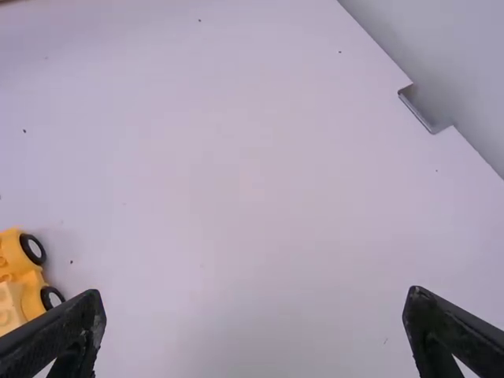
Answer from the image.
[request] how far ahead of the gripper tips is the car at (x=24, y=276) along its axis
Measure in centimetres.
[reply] 10.8 cm
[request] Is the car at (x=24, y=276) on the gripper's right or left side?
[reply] left
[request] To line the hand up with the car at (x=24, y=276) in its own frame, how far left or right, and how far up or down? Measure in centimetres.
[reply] 17.3 cm to the left and 8.3 cm down
